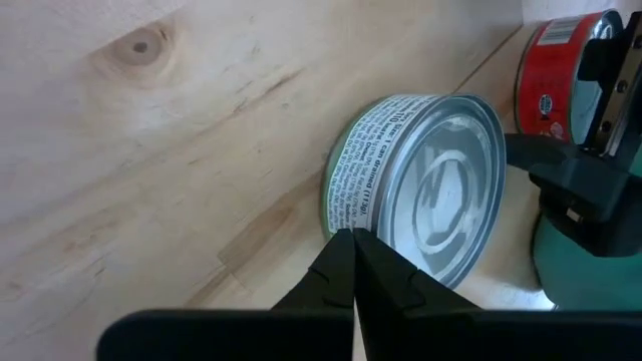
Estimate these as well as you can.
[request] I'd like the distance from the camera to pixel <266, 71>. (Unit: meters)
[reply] Approximately 0.10 metres
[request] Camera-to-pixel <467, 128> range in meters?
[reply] Approximately 0.12 metres
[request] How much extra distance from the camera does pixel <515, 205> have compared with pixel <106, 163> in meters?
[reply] Approximately 0.17 metres
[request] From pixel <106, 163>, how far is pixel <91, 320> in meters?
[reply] Approximately 0.04 metres
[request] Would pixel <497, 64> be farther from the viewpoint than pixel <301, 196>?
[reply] Yes
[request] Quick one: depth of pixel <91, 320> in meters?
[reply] Approximately 0.09 metres
